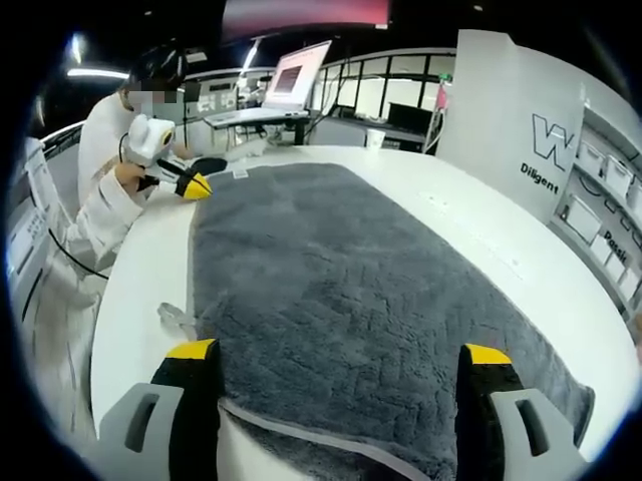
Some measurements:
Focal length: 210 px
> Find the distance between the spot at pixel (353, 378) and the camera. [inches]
5.1 inches
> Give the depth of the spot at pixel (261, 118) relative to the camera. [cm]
45.0 centimetres
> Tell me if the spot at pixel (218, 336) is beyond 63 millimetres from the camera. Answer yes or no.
yes
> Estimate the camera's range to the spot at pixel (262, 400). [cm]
10.8 centimetres
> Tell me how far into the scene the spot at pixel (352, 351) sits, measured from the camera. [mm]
148 millimetres
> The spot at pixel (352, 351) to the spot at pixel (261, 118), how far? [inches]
21.6 inches
